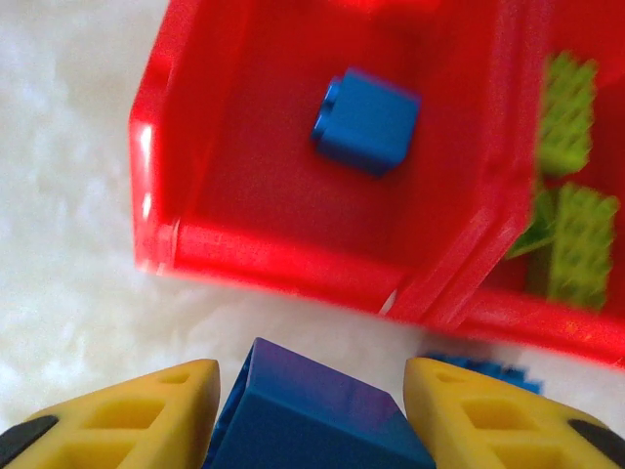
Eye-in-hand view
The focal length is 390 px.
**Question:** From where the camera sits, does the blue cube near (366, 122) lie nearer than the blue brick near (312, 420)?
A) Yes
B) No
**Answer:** B

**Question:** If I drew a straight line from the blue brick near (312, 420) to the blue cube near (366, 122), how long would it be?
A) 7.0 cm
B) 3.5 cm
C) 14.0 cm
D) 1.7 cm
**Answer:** C

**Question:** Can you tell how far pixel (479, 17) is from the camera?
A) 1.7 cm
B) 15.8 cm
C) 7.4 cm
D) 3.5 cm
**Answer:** B

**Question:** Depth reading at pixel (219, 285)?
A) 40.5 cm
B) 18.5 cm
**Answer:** B

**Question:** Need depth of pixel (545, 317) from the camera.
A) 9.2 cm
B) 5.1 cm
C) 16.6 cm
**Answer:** C

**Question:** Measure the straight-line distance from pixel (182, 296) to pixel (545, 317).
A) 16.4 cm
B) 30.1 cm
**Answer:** A

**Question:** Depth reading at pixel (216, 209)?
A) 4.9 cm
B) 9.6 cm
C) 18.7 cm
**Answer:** C

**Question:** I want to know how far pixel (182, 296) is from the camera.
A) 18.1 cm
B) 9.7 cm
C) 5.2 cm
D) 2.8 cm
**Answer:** A

